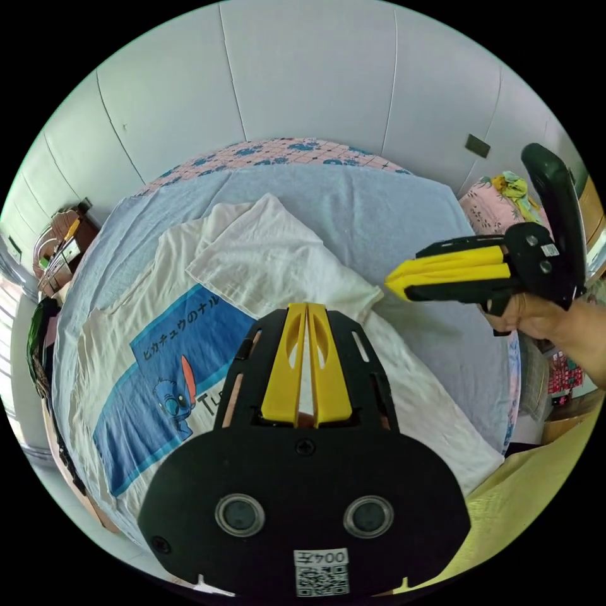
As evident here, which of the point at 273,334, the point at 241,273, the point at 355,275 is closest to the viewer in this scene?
the point at 273,334

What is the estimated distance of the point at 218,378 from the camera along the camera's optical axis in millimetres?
227

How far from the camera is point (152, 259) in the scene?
0.327 m

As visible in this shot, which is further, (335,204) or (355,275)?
(335,204)

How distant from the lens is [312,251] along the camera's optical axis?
257 millimetres

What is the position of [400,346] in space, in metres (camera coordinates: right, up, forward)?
(0.115, -0.047, 0.196)

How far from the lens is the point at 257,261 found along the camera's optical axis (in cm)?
27.9

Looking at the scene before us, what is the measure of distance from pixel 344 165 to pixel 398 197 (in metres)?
0.201

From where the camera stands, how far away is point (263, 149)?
536 mm

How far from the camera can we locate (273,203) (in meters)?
0.319

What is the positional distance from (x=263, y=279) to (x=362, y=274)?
0.159 metres

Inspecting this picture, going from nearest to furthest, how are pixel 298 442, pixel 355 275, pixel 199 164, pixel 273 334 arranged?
pixel 298 442
pixel 273 334
pixel 355 275
pixel 199 164

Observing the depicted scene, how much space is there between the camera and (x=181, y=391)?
21.7 centimetres

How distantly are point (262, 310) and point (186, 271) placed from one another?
0.184 m

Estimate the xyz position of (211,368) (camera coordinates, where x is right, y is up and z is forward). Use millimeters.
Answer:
(-138, -89, 232)

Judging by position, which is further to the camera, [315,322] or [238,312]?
[238,312]

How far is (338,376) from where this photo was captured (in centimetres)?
7.4

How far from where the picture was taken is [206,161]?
1.816 feet

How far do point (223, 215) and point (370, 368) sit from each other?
0.376m

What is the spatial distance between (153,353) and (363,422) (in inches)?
13.54

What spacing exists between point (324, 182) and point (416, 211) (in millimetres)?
242

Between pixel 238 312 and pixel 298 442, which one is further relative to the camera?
pixel 238 312

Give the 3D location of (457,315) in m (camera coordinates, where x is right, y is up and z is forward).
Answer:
(0.269, -0.013, 0.248)
